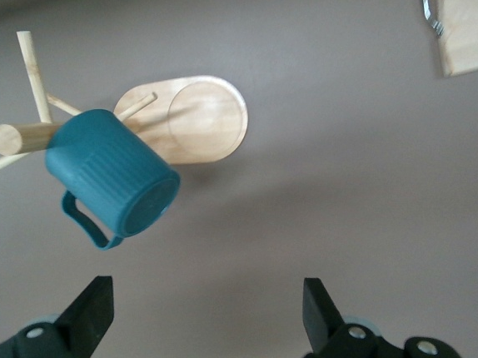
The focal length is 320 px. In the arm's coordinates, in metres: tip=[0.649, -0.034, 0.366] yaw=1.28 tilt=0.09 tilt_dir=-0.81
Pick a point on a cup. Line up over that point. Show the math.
Cup: at (110, 176)
Spot straight below the gripper: (234, 161)
Offset right in the image ≈ -0.091 m
Offset up in the image ≈ 0.035 m, ignoring height (the point only appears below the landing spot because of the viewpoint)
Image right, in the arm's axes = (cos(yaw), sin(yaw)) = (cos(1.28), sin(1.28)) = (0.287, 0.958)
Image up, in the arm's axes = (-sin(yaw), cos(yaw)) = (-0.958, 0.287)
Move = offset right × image right + offset up × image up = -0.091 × (0.287, 0.958) + 0.035 × (-0.958, 0.287) = (-0.060, -0.077) m
Target = tip + move = (0.649, -0.034) + (-0.060, -0.077) = (0.589, -0.111) m
Length of the move = √((-0.060)² + (-0.077)²) = 0.098 m
Lined up before the move (within 0.02 m)? 0.098 ≥ 0.02, so no
